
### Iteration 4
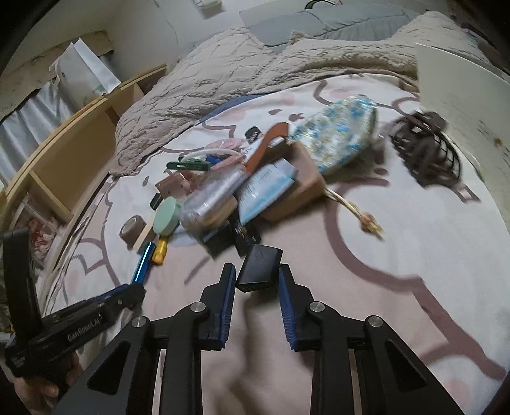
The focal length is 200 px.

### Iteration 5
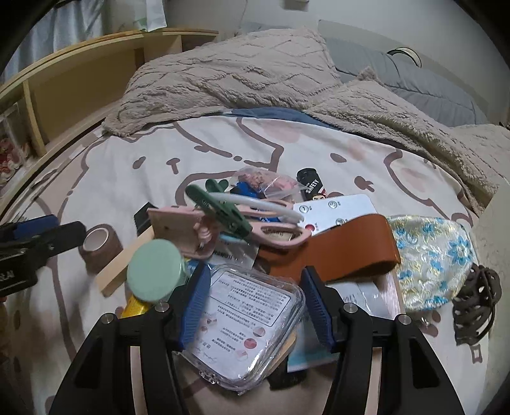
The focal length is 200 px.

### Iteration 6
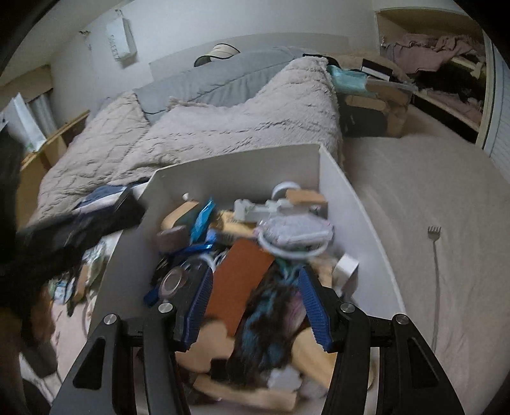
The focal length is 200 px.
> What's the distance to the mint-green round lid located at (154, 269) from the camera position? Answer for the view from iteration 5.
4.8 inches
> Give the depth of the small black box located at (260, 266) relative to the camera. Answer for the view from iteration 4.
4.2 inches
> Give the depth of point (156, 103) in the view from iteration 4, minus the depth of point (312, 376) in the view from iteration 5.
14.9 inches
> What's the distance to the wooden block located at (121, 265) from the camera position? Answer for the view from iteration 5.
5.2 inches
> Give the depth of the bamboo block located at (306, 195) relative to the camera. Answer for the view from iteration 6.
11.2 inches
